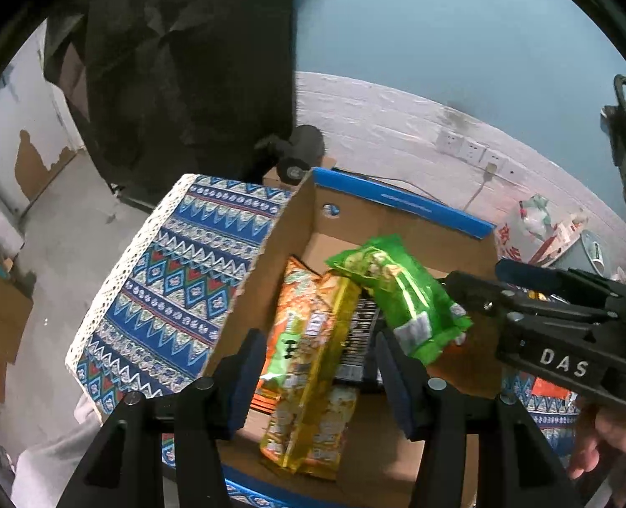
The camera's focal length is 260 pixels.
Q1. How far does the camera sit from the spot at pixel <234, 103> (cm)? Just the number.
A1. 52.2

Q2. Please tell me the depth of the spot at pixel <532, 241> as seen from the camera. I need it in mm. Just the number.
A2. 585

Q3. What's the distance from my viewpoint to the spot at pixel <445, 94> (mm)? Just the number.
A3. 586

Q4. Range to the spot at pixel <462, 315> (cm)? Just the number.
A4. 17.8

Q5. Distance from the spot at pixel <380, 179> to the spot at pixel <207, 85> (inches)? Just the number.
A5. 28.3

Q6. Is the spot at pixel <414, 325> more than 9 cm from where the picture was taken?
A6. Yes

